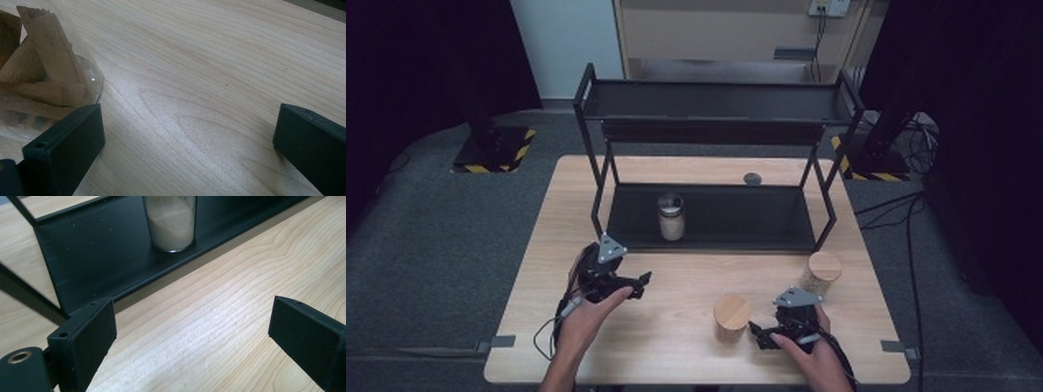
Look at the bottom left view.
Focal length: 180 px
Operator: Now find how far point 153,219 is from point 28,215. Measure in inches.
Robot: Roughly 7.0 inches.
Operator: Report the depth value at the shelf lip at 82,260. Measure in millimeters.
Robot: Depth: 208 millimeters.
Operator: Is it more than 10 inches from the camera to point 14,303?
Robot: no
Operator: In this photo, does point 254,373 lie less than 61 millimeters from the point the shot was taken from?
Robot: no
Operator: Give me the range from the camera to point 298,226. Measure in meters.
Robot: 0.243 meters or so.
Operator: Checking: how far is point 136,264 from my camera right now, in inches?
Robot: Roughly 8.0 inches from the viewpoint.
